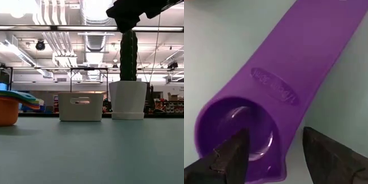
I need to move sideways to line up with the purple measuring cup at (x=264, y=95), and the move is 0.8 centimeters left.
